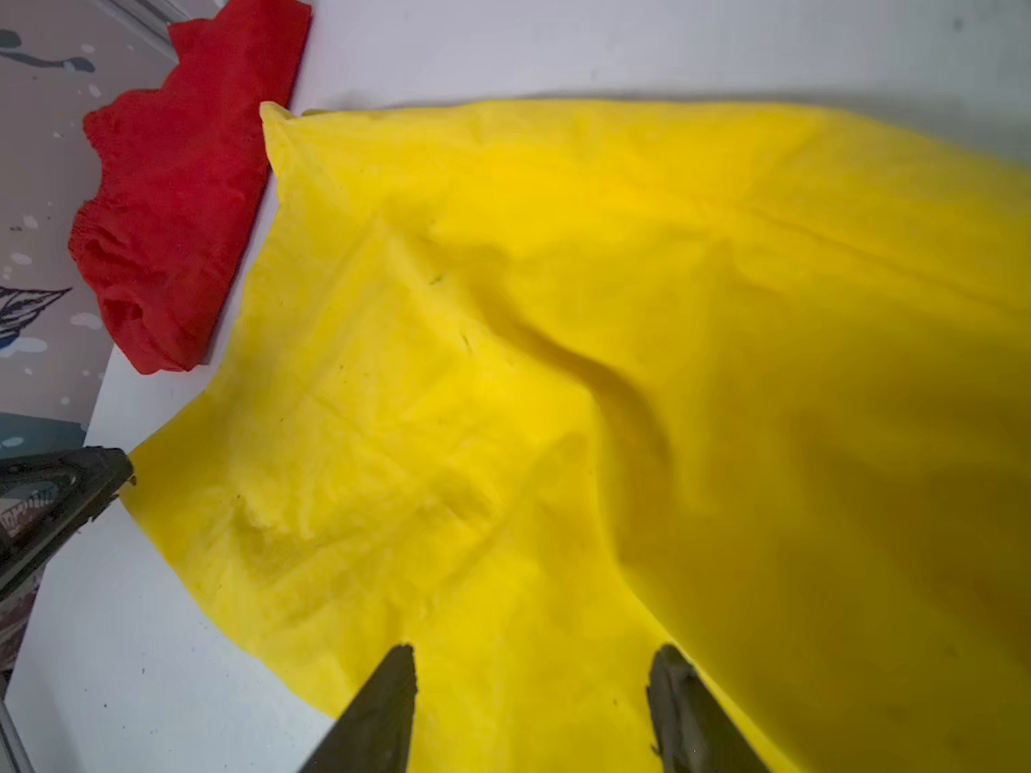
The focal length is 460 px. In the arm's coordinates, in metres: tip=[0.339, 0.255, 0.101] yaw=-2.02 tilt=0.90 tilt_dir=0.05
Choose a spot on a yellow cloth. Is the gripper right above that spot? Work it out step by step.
Yellow cloth: pixel (748, 384)
Going straight down, the gripper lands at: (641, 622)
Error right in the picture ≈ 0.042 m
Error up in the picture ≈ 0.071 m
Picture right, in the arm's axes = (cos(yaw), sin(yaw)) = (cos(-2.02), sin(-2.02)) = (-0.434, -0.901)
Picture up, in the arm's axes = (-sin(yaw), cos(yaw)) = (0.901, -0.434)
Move = error right × picture right + error up × picture up = 0.042 × (-0.434, -0.901) + 0.071 × (0.901, -0.434) = (0.046, -0.069) m
Target = tip + move = (0.339, 0.255) + (0.046, -0.069) = (0.385, 0.186) m
Length of the move = √(0.046² + (-0.069)²) = 0.083 m
Lined up (within 0.02 m)? 0.083 ≥ 0.02, so no
